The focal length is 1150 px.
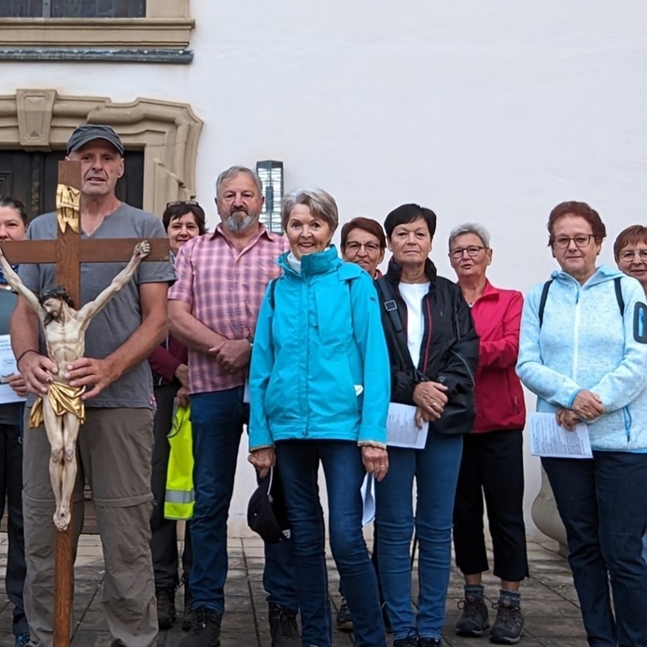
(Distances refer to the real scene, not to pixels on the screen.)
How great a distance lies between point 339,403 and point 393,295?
2.35 ft

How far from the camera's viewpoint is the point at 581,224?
4.75 metres

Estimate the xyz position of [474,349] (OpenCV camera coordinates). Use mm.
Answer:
(639, 110, 4877)

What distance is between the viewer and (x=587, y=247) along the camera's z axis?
4.73 m

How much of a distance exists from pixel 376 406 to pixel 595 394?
0.88m

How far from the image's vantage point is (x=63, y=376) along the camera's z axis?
4.00 meters

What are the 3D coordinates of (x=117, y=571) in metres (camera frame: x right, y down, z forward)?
(-0.76, 0.91, 4.23)

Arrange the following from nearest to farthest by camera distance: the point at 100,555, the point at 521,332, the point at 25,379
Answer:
1. the point at 25,379
2. the point at 521,332
3. the point at 100,555

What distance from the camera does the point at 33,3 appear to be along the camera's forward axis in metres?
7.78

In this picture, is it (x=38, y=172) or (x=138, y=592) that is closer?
(x=138, y=592)

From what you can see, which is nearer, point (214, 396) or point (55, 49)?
point (214, 396)

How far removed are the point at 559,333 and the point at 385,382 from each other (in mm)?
815

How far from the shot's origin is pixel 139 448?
14.1 feet

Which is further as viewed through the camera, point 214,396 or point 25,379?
point 214,396

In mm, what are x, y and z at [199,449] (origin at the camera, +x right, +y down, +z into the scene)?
(-535, 543, 4969)

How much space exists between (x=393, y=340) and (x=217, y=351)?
747 mm

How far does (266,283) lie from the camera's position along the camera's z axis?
5.02 m

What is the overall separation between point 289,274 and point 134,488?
1.03 metres

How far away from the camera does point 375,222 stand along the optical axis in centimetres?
556

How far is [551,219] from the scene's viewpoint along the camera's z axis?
490 cm

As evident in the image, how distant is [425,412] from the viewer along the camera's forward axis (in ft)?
15.3

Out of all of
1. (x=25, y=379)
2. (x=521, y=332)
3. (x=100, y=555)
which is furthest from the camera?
(x=100, y=555)

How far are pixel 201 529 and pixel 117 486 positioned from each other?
78 cm
